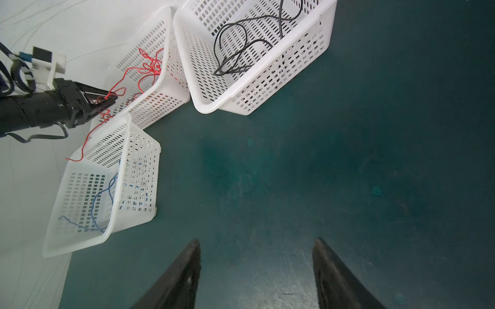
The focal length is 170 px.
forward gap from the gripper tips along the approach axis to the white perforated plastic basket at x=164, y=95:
367mm
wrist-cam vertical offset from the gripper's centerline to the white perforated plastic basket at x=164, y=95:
Up: 7mm
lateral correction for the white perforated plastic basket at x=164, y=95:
Left
